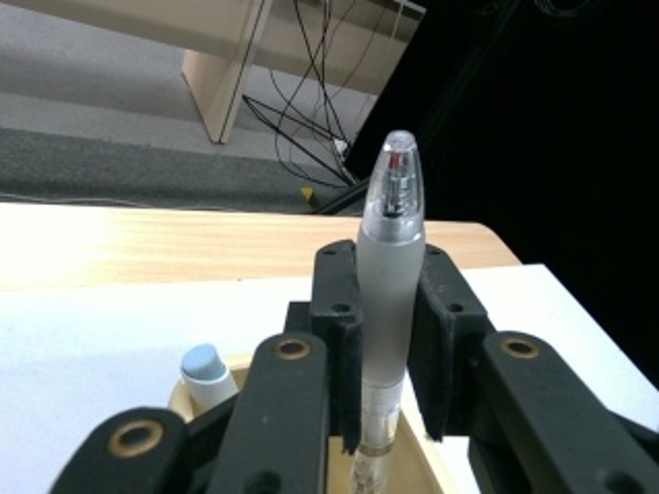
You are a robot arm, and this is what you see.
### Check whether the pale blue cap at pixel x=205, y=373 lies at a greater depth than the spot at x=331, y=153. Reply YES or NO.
NO

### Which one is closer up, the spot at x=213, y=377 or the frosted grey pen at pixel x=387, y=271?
frosted grey pen at pixel x=387, y=271

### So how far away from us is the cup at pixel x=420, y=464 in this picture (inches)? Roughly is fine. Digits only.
6

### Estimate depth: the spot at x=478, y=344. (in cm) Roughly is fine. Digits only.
8

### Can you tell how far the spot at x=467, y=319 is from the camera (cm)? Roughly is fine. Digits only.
8

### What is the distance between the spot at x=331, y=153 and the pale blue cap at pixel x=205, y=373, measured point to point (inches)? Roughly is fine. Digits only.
79

